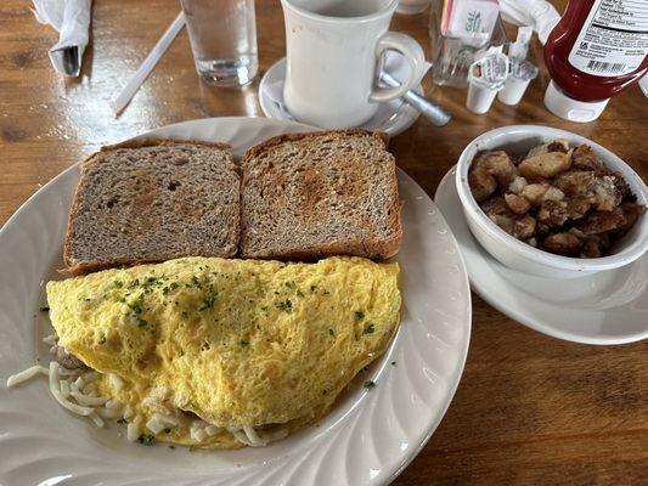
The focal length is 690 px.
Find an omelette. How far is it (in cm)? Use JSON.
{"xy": [220, 344], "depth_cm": 40.6}
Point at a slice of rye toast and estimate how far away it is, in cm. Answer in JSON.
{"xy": [153, 205], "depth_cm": 47.8}
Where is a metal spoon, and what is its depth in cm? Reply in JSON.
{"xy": [421, 103], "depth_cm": 55.0}
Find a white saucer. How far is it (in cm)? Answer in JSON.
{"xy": [381, 120], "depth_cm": 54.4}
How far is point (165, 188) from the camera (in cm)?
48.8
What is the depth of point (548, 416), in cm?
41.6
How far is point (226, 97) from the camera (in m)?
0.583
